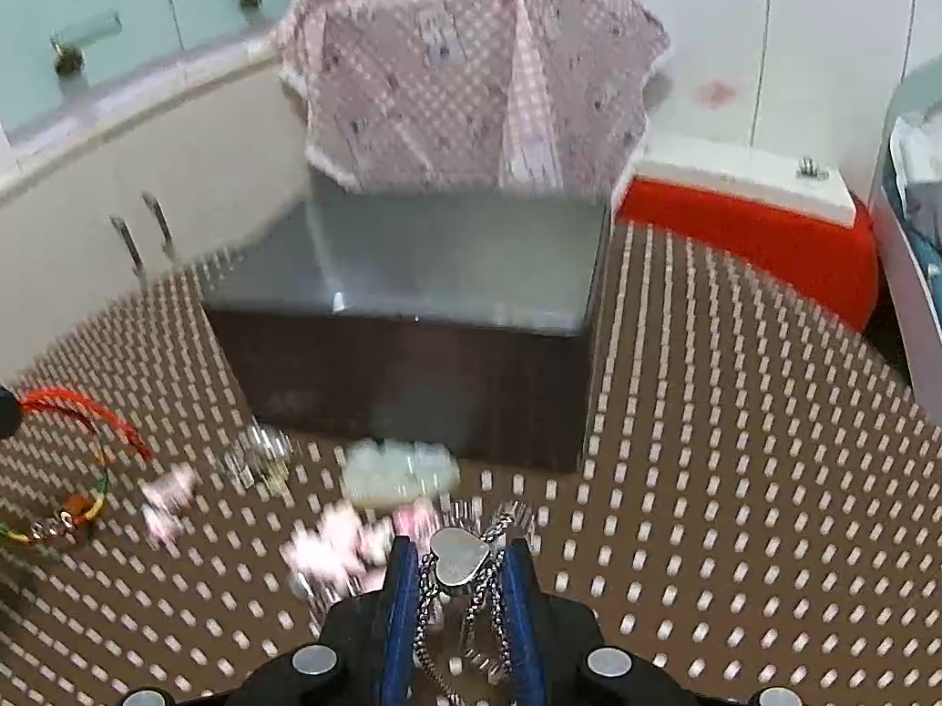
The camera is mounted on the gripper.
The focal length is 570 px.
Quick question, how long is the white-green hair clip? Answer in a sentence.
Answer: In the real world, the longest dimension of the white-green hair clip is about 1.7 inches.
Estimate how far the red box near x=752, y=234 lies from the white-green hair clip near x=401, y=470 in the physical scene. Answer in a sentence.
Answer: The distance separating the white-green hair clip and the red box is roughly 49.1 inches.
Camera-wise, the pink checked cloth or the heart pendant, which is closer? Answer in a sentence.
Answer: Comparing how far the pink checked cloth and the heart pendant are from the camera, the nearer is the heart pendant.
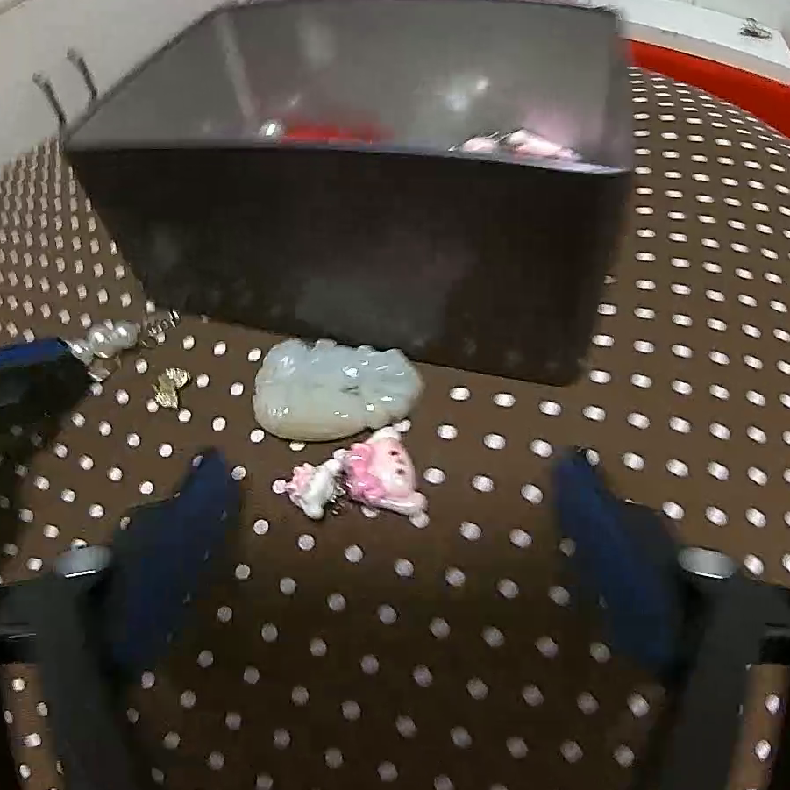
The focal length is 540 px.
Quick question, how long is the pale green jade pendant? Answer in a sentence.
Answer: In the real world, the longest dimension of the pale green jade pendant is about 1.7 inches.
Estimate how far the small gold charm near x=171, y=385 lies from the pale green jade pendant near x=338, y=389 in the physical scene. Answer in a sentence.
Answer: The distance separating the pale green jade pendant and the small gold charm near x=171, y=385 is roughly 2.0 inches.
